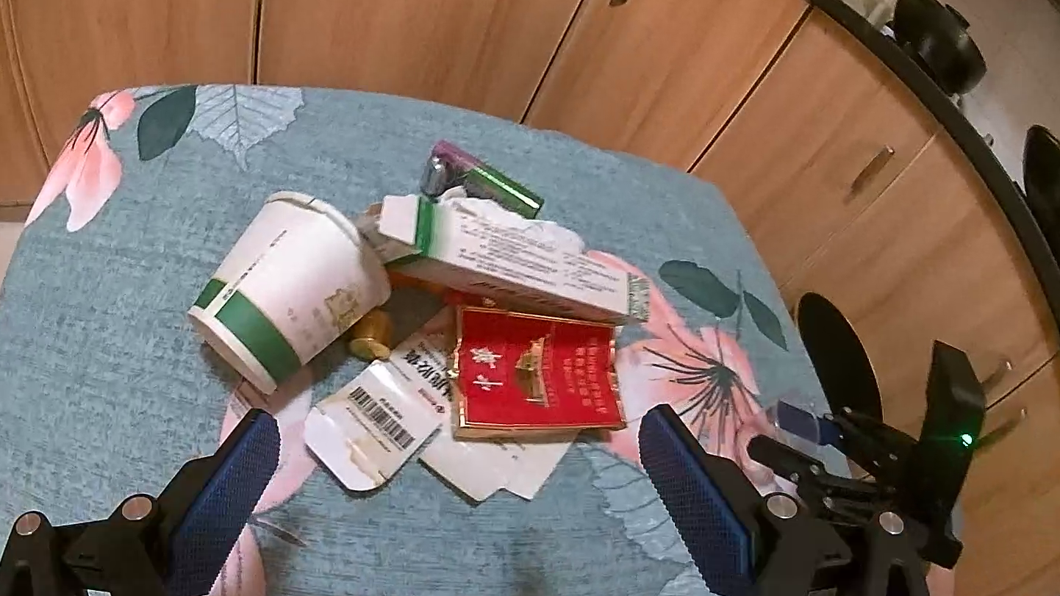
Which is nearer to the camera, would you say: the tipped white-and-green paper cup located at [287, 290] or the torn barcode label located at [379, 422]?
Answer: tipped white-and-green paper cup
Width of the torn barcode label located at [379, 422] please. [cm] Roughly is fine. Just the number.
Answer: 5
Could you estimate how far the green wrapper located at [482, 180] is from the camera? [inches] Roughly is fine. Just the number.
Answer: 11
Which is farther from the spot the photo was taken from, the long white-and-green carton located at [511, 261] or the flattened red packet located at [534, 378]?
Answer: flattened red packet
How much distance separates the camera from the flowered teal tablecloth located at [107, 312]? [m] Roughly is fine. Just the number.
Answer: 0.18
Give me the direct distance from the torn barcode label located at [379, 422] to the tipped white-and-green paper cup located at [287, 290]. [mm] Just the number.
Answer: 76
